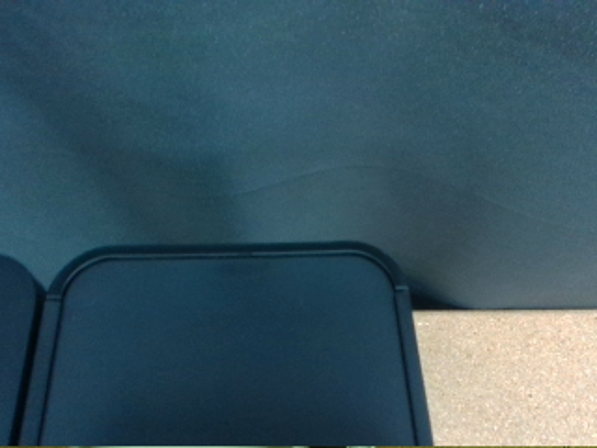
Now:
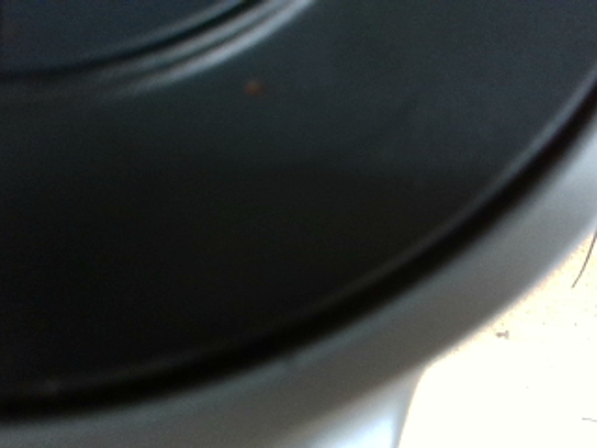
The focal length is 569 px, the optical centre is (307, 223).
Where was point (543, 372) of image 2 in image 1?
out of view
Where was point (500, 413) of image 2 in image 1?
out of view
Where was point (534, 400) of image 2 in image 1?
out of view
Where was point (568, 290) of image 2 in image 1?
out of view
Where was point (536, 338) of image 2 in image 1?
out of view
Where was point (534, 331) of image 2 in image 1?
out of view
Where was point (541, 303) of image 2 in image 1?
out of view
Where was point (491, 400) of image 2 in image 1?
out of view
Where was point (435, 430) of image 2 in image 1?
out of view
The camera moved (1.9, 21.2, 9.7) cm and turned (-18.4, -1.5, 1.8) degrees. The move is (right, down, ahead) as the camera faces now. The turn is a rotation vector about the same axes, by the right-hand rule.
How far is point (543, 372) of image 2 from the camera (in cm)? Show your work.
Match in image 1: out of view, so can't triangulate
Depth ~ 33.8 cm
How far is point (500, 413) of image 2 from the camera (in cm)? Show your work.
Match in image 1: out of view, so can't triangulate
Depth ~ 33.2 cm
